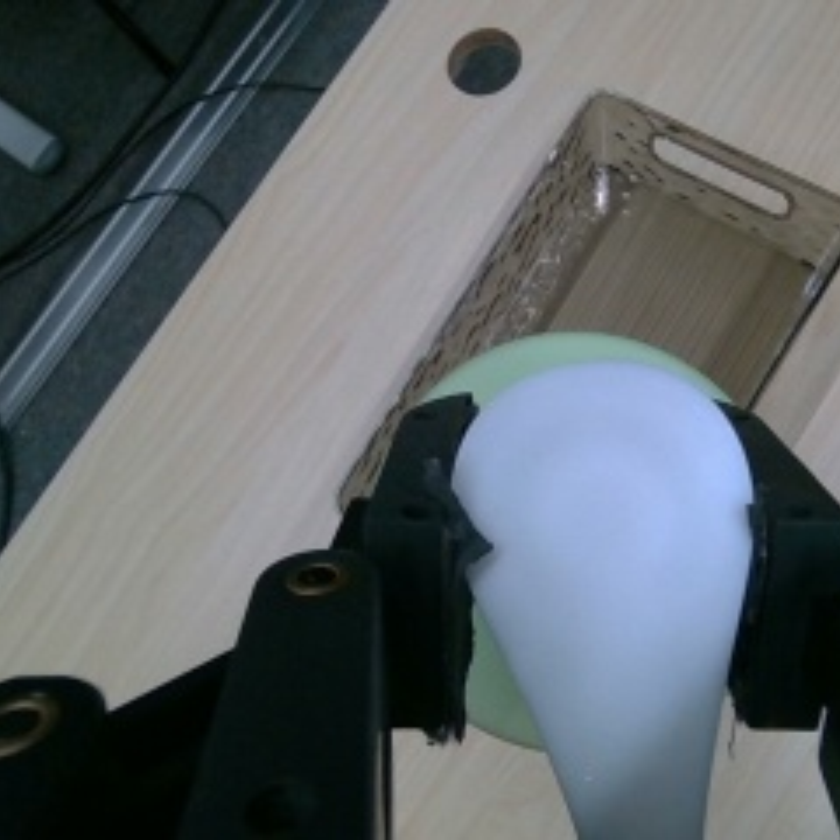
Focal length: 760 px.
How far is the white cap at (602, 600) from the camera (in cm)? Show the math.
Real size: about 2.9 cm
Edge pixels: (477, 600), (743, 600)
Apparent size = 743 - 477 = 266 px
Depth = focal length * real size / apparent size = 760 * 2.9 / 266 = 8.3 cm
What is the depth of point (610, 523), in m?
0.082
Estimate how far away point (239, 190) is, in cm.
124.6
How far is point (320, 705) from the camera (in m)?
0.056
